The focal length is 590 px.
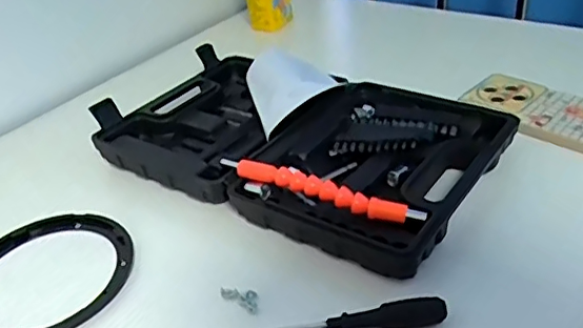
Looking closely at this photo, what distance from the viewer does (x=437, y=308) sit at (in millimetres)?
367

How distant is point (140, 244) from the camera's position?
1.542 ft

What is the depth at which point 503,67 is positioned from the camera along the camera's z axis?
0.898 meters

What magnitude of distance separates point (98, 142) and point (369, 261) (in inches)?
11.69

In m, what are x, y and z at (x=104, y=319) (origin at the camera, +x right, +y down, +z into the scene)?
(-0.130, 0.108, 0.407)

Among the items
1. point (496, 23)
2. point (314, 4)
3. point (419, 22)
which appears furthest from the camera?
point (314, 4)

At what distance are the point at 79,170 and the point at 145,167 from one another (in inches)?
3.66

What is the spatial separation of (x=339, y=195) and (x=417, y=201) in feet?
0.187

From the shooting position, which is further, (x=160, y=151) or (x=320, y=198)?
(x=160, y=151)

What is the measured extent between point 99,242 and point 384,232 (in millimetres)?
229

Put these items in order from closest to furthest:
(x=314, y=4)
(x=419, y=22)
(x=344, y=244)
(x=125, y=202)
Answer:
(x=344, y=244)
(x=125, y=202)
(x=419, y=22)
(x=314, y=4)

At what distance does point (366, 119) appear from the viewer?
1.824ft

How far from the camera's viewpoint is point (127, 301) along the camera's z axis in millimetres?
419

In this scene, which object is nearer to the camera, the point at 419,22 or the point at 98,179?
the point at 98,179

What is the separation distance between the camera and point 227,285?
422 mm

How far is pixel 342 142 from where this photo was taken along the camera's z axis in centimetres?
51.8

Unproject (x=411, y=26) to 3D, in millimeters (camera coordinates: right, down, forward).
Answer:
(192, -219, 937)

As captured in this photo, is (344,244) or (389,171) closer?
(344,244)

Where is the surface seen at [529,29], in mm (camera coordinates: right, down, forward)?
(311, -175, 766)

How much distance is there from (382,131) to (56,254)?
0.959 ft

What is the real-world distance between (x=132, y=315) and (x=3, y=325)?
0.305 ft

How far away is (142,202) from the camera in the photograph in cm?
51.9

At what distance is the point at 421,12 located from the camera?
0.879 m
